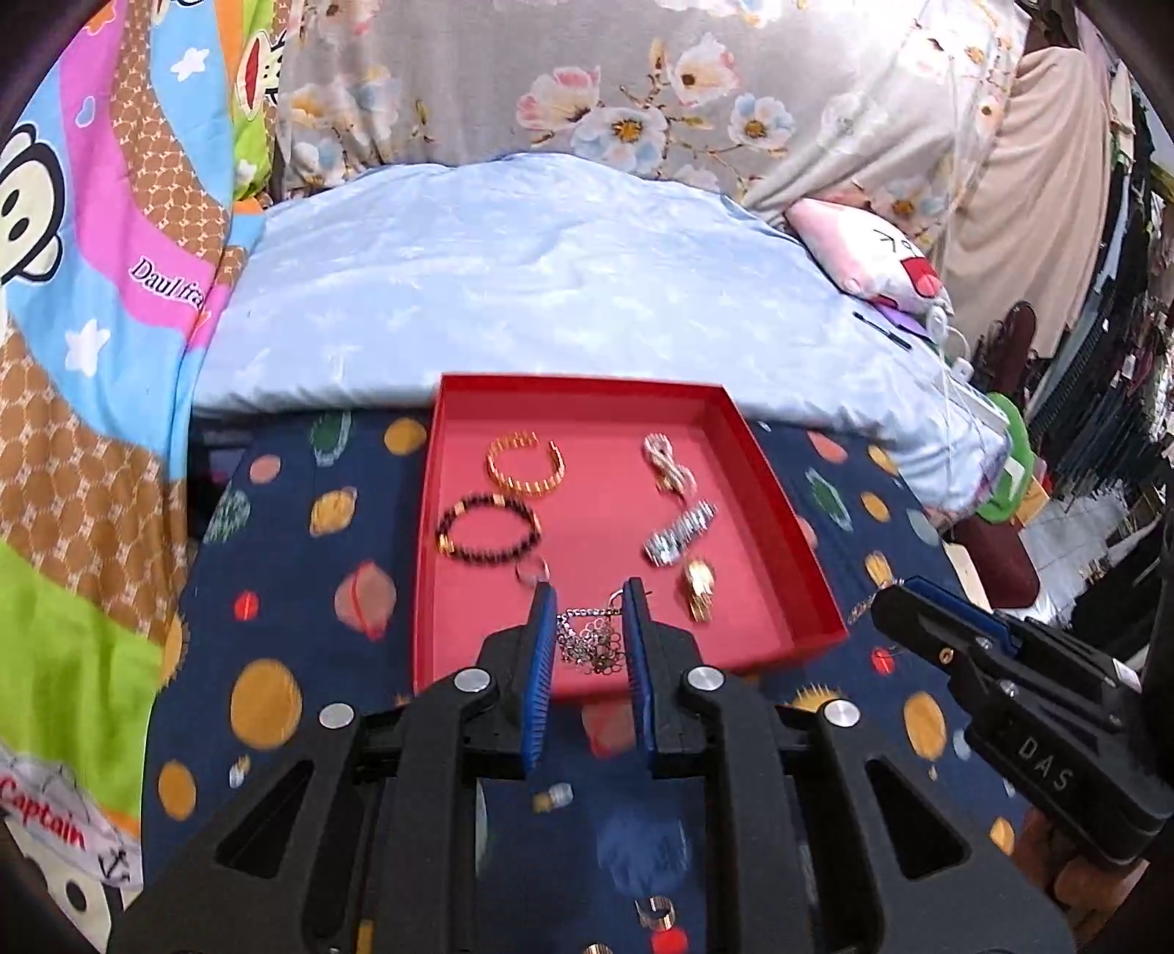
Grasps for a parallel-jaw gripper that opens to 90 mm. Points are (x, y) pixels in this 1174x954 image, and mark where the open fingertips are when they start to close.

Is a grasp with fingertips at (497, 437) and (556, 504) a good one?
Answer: No

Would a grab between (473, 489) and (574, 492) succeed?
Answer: No

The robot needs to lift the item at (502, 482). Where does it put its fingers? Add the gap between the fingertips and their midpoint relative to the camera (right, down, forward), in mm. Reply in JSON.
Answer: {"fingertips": [[471, 469], [577, 467]], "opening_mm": 81, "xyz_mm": [-47, -7, 340]}

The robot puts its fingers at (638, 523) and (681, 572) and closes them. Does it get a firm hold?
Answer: No

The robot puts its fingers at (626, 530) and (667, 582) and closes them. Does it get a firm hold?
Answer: No

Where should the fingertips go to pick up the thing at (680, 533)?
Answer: [[664, 518], [697, 557]]

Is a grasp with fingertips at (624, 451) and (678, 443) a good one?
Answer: Yes

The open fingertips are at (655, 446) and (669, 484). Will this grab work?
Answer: No

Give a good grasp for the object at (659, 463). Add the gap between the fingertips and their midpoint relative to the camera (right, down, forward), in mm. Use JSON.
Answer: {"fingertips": [[642, 475], [685, 462]], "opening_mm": 44, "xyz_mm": [62, -7, 362]}

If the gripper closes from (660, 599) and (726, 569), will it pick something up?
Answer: Yes

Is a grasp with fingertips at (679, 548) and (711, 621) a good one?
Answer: No

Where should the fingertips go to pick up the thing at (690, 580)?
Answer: [[665, 578], [726, 600]]

